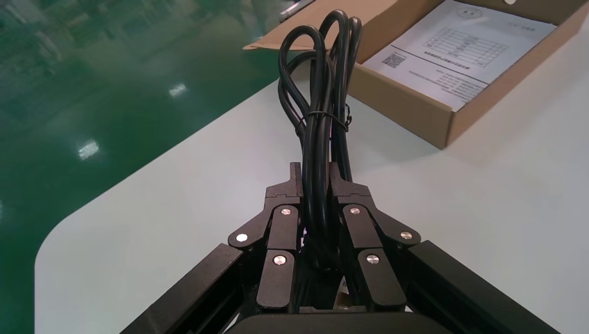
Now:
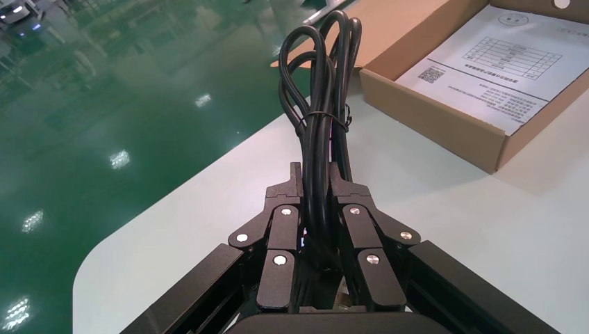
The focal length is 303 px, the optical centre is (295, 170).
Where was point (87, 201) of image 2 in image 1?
[52, 184]
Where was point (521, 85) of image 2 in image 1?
[472, 72]
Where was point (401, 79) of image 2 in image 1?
[367, 63]
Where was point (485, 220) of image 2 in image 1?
[435, 190]
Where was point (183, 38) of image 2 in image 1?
[154, 24]
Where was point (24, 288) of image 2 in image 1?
out of view
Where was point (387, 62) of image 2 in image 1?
hidden
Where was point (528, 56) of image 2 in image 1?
[480, 46]
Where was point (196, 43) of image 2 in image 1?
[169, 29]
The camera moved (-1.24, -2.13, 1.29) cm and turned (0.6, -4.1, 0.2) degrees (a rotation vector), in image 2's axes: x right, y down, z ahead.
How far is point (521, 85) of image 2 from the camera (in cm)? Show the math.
In image 1: (472, 72)
Lens distortion: small
Without the rotation = (472, 72) rotated by (-0.6, 4.1, -0.2) degrees = (501, 70)
Disparity in x = 501 - 521 = -20 px
Pixels from centre = 501 - 295 = 206 px
Depth = (focal length × move right - pixels from centre × move ahead) / disparity = (303 × (-1.24) - 206 × 1.29) / (-20) = (-375.72 - 265.74) / (-20) = -641.46 / (-20) = 32.1 cm
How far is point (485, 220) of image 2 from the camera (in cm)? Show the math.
In image 1: (435, 190)
Lens distortion: small
Without the rotation = (435, 190) rotated by (-0.6, 4.1, -0.2) degrees = (462, 193)
Disparity in y = 193 - 220 = -27 px
Pixels from centre = 193 - 170 = 23 px
Depth = (focal length × move down - pixels from centre × move ahead) / disparity = (303 × (-2.13) - 23 × 1.29) / (-27) = (-645.39 - 29.67) / (-27) = -675.06 / (-27) = 25.0 cm
